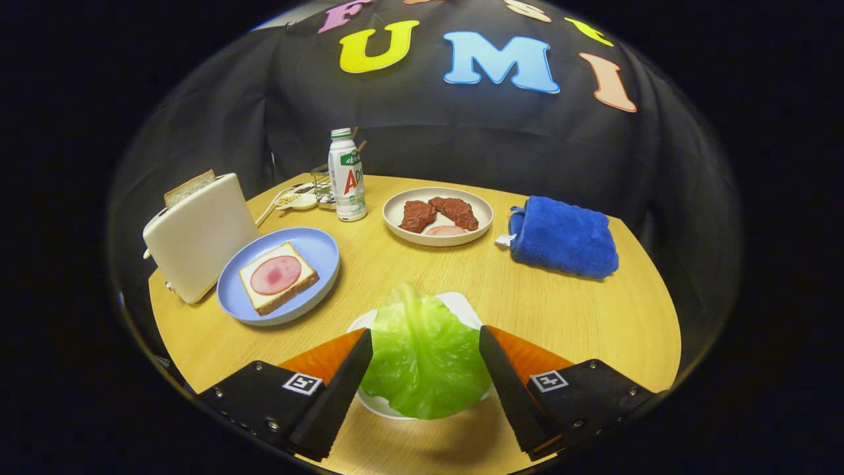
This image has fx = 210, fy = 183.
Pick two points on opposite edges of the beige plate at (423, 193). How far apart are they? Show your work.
True span ≈ 18.7 cm
Opposite edges: (384, 217), (492, 217)
Span in pixels = 492 − 384 = 108 px
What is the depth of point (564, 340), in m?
0.17
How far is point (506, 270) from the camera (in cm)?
27.3
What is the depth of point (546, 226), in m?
0.26
